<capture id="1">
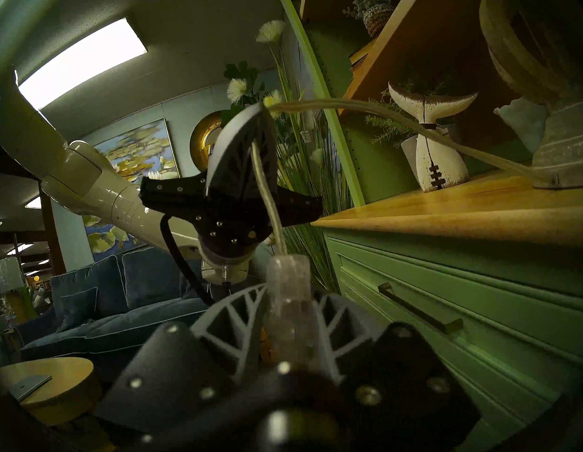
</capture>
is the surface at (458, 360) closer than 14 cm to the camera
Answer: no
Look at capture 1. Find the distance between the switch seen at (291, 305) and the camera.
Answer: 9.5 cm
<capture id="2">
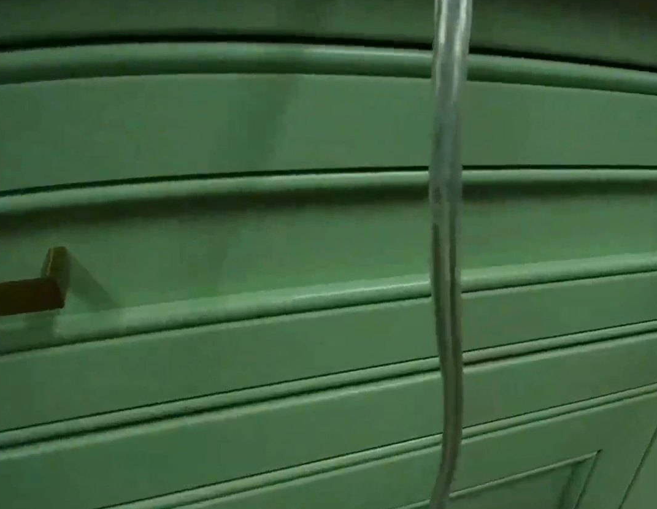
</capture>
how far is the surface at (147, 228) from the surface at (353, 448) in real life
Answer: 13.7 cm
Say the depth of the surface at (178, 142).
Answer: 19.2 cm
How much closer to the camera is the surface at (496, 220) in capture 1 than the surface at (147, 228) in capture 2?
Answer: 9.0 cm
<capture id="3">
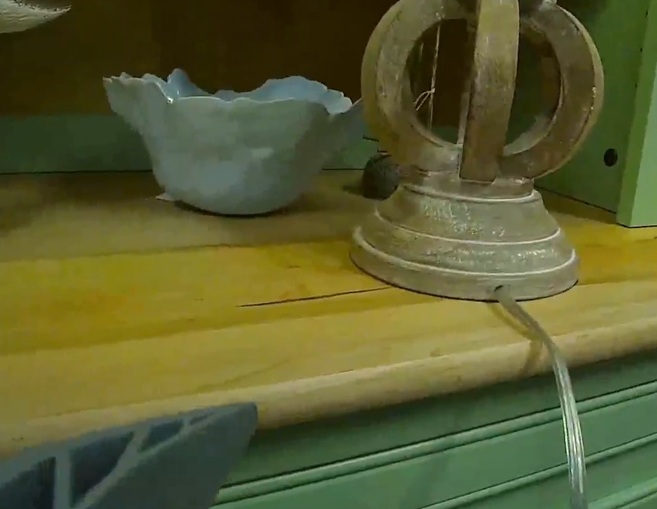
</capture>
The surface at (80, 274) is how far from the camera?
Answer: 33.7 cm
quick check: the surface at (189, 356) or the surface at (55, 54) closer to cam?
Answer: the surface at (189, 356)
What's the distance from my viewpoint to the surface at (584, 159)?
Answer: 54.2 cm
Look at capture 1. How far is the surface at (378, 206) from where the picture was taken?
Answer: 47.1 cm
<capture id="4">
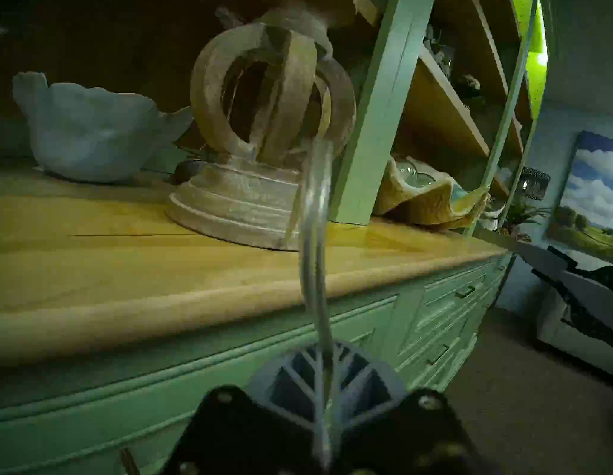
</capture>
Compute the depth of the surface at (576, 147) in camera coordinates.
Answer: 263.3 cm
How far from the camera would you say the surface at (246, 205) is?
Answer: 21.6 cm
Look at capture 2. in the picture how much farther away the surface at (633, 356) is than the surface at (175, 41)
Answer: 12.5 cm
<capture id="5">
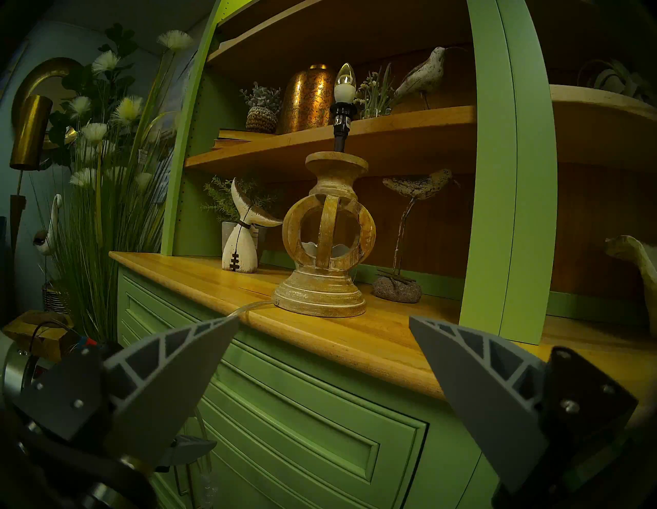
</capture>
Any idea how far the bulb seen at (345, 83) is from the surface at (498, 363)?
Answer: 41.9 cm
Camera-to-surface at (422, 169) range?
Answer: 54.2 cm
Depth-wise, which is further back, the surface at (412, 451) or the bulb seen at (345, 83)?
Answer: the bulb seen at (345, 83)
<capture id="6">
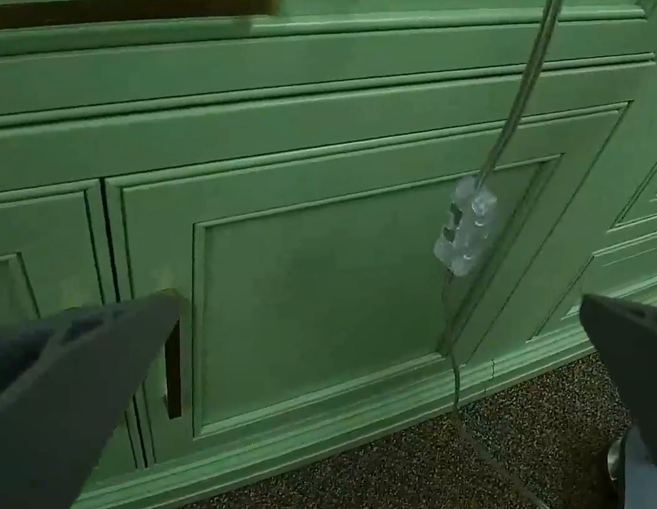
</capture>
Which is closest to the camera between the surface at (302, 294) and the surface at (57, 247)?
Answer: the surface at (57, 247)
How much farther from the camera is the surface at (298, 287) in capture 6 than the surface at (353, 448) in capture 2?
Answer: 23.1 cm
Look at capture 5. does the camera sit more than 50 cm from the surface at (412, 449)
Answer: no
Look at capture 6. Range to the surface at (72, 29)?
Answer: 25.3 cm
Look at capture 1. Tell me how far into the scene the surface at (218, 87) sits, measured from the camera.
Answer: 229.1 cm
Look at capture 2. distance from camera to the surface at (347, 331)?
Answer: 24.3 cm
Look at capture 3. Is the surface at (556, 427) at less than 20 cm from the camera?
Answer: no
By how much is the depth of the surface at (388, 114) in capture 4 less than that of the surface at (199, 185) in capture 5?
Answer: 36.3 cm
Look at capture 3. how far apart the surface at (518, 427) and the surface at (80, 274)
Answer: 24.5 cm
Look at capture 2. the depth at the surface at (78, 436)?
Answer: 23.0 cm
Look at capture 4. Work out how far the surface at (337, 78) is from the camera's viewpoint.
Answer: 24.0 cm
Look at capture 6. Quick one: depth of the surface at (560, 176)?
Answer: 52.1 cm
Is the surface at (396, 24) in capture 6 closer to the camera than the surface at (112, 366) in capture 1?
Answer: yes
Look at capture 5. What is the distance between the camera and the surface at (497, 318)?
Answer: 28.8 cm
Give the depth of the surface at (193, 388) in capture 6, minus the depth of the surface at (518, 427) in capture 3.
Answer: 25.4 cm
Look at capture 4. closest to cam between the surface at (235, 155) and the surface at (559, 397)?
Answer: the surface at (235, 155)
